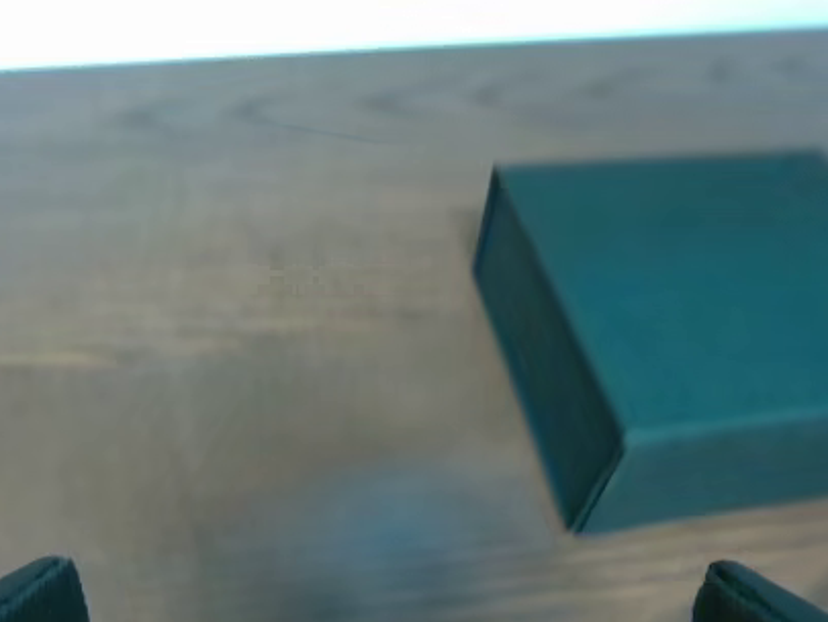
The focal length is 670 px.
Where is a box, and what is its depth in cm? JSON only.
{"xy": [761, 359], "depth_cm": 27.3}
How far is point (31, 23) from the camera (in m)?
0.551
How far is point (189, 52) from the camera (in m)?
0.591
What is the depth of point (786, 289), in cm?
30.1
